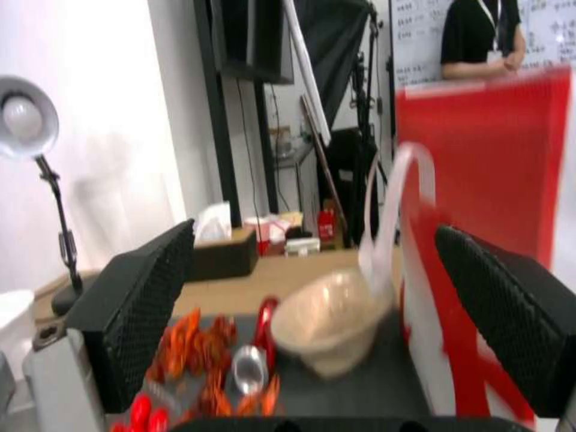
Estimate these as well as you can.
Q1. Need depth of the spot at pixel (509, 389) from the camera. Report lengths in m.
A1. Approximately 0.194 metres.

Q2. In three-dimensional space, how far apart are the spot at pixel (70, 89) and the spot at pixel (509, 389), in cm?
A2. Approximately 109.9 centimetres.

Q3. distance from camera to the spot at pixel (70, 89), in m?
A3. Approximately 0.853 metres.

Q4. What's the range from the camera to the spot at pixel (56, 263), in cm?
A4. Approximately 101.1 centimetres.

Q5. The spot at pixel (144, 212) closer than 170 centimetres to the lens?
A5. Yes.

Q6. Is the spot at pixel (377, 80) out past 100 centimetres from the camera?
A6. Yes.

